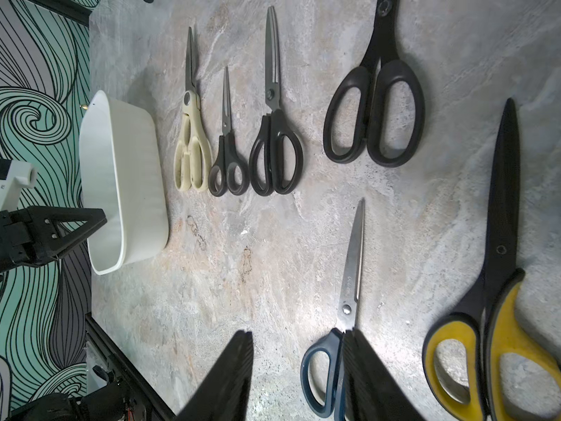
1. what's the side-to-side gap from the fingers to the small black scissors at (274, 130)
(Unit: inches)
It's 0.7 in to the left.
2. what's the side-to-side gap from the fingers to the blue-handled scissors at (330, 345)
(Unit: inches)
It's 1.2 in to the right.
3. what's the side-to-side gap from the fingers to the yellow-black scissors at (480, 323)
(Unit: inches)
It's 4.2 in to the right.
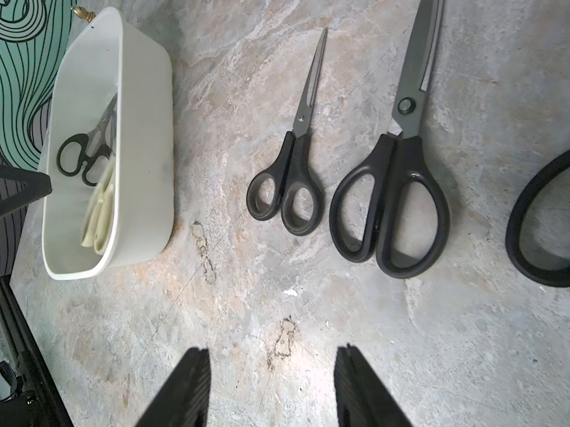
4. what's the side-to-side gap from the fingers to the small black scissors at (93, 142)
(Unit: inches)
It's 8.4 in to the left.
